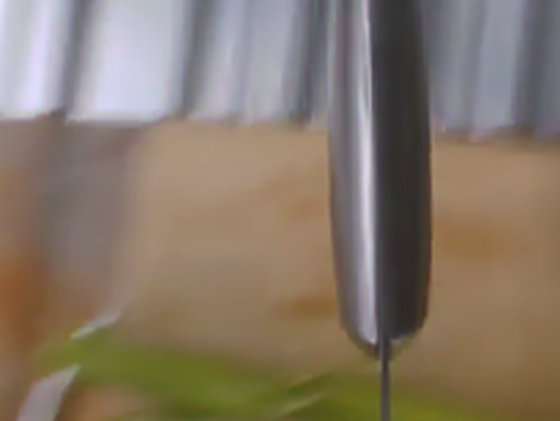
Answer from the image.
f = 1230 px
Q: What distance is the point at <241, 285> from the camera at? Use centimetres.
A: 39.7 centimeters
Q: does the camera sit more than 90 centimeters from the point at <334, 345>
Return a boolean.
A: false
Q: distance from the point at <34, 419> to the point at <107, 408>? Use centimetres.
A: 2.7 centimeters
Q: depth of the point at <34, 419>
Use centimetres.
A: 40.7 centimeters
